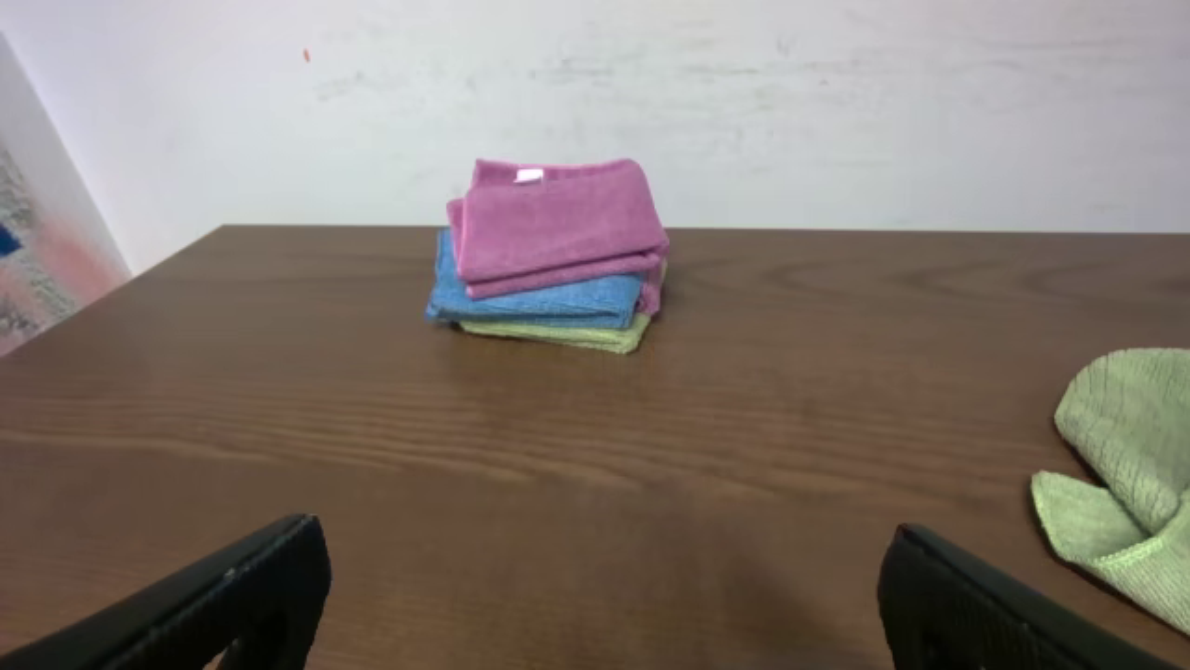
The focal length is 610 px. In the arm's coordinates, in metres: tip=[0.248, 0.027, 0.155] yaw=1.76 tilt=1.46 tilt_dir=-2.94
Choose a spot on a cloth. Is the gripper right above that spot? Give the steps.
Cloth: pixel (1118, 527)
Going straight down, the gripper lands: below the image
Offset right in the image ~ 0.238 m
Offset up in the image ~ 0.130 m
Image right, in the arm's axes = (cos(yaw), sin(yaw)) = (cos(1.76), sin(1.76)) = (-0.188, 0.982)
Image up, in the arm's axes = (-sin(yaw), cos(yaw)) = (-0.982, -0.188)
Move = offset right * image right + offset up * image up = 0.238 * (-0.188, 0.982) + 0.130 * (-0.982, -0.188) = (-0.172, 0.209) m
Goal = tip + move = (0.248, 0.027) + (-0.172, 0.209) = (0.076, 0.236) m
Length of the move = sqrt((-0.172)**2 + 0.209**2) = 0.271 m
Lined up (within 0.02 m)? 0.271 >= 0.02, so no
